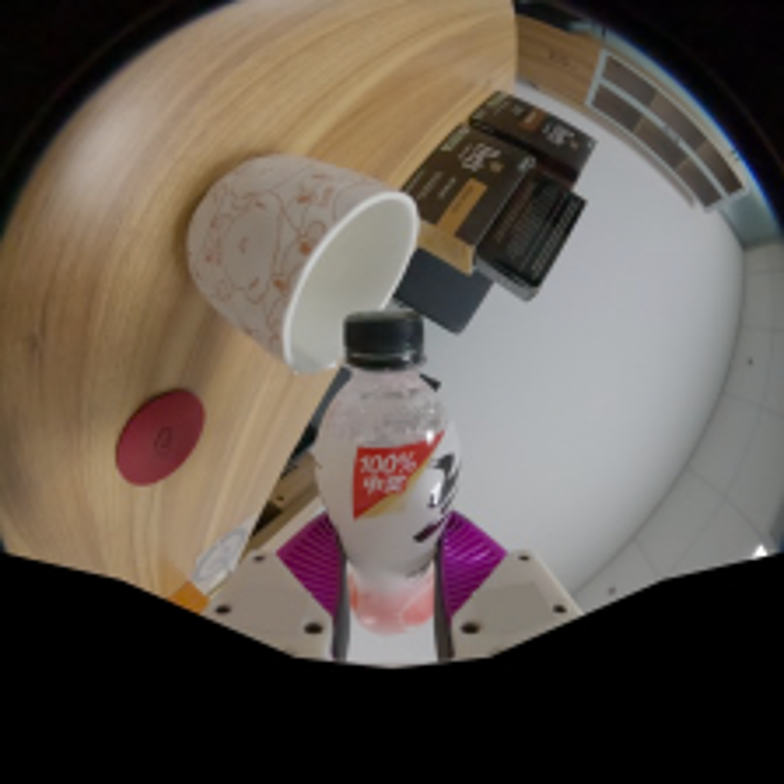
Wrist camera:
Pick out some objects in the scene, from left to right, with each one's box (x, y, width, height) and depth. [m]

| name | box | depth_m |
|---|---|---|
| red round coaster | [116, 392, 90, 94] | 0.173 |
| white patterned cup | [186, 154, 234, 220] | 0.081 |
| black box | [392, 248, 102, 84] | 1.207 |
| black box | [402, 126, 134, 150] | 0.245 |
| black box | [476, 168, 108, 133] | 0.244 |

